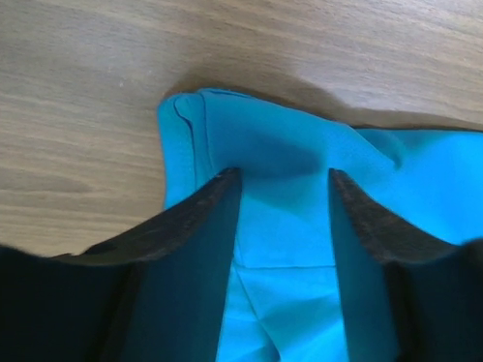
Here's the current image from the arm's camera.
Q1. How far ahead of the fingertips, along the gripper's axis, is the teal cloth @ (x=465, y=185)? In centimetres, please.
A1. 2.6 cm.

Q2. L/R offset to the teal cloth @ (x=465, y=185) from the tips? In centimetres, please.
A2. Right by 9.6 cm.

